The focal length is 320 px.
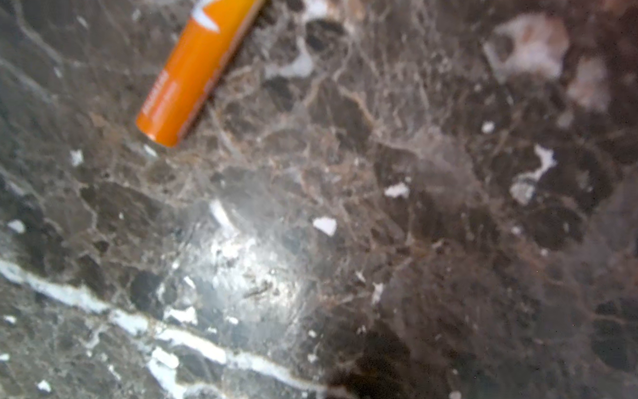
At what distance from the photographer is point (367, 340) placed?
3.42 inches

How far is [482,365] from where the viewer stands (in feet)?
0.267

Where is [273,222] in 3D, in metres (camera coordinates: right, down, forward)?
(-0.012, 0.006, 0.087)

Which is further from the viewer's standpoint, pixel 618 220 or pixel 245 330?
pixel 245 330

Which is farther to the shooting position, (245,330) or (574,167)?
(245,330)

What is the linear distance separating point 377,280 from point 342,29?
5.8cm

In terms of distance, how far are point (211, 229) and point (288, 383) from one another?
49 mm

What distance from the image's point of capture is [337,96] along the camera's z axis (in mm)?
80

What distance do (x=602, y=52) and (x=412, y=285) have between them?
64mm

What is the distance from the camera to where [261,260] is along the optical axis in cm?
9.0

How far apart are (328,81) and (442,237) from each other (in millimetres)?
45

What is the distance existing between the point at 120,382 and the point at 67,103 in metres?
0.082

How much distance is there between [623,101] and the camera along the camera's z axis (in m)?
0.067

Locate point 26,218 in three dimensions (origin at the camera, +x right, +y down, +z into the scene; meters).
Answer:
(-0.087, 0.006, 0.103)

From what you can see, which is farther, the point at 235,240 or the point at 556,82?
the point at 235,240

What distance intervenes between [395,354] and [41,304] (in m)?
0.113

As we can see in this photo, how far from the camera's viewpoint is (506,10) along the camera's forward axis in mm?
70

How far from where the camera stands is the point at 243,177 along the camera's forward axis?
87mm

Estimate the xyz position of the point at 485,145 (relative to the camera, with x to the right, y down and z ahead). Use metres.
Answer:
(0.039, -0.011, 0.074)

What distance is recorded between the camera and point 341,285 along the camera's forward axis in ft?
0.283

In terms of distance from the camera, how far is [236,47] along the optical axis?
7.9cm
